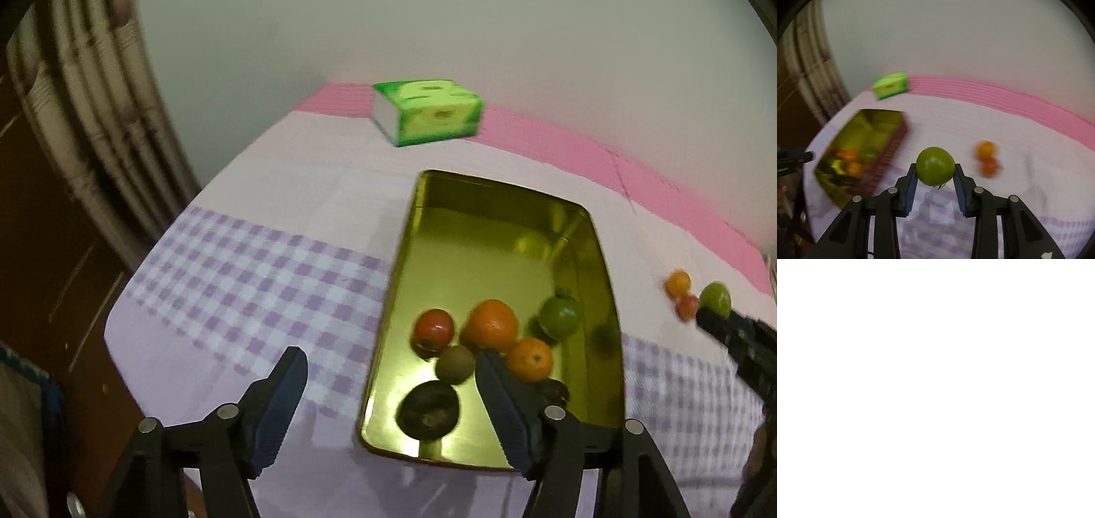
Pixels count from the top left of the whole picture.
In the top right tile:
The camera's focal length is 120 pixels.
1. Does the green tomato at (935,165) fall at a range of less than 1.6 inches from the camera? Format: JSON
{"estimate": false}
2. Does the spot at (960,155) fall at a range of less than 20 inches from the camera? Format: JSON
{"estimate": true}
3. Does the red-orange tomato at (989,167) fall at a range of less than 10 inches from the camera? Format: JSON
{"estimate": true}
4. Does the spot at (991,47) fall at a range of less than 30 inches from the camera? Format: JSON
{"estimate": true}
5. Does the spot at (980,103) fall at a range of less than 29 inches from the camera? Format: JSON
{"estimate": true}
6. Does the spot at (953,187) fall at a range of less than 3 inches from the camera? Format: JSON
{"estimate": false}
